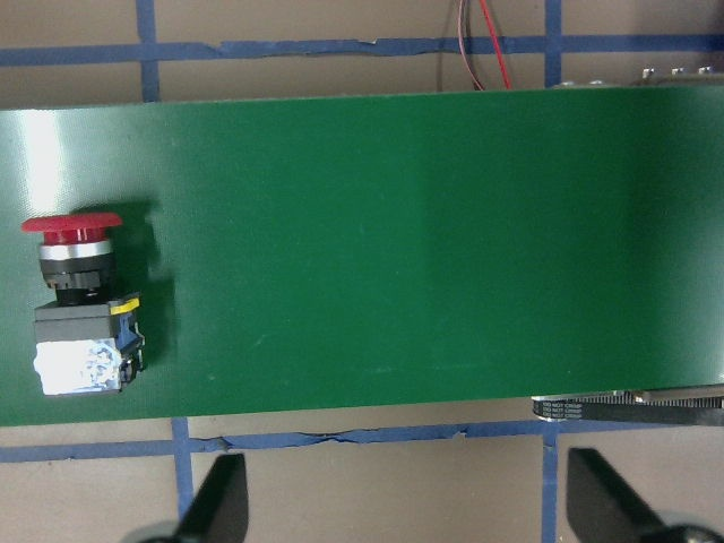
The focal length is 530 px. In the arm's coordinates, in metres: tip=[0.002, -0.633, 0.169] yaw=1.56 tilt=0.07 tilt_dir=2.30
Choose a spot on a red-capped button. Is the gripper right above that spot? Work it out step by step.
Red-capped button: pixel (84, 226)
Spot straight below the gripper: (379, 375)
Error right in the image ≈ -0.132 m
Error up in the image ≈ 0.075 m
Image right, in the arm's axes = (cos(yaw), sin(yaw)) = (cos(1.56), sin(1.56)) = (0.011, 1.000)
Image up, in the arm's axes = (-sin(yaw), cos(yaw)) = (-1.000, 0.011)
Move = error right · image right + error up · image up = -0.132 · (0.011, 1.000) + 0.075 · (-1.000, 0.011) = (-0.076, -0.131) m
Target = tip + move = (0.002, -0.633) + (-0.076, -0.131) = (-0.074, -0.764) m
Distance to move = √((-0.076)² + (-0.131)²) = 0.151 m
Lined up (within 0.02 m)? 0.151 ≥ 0.02, so no
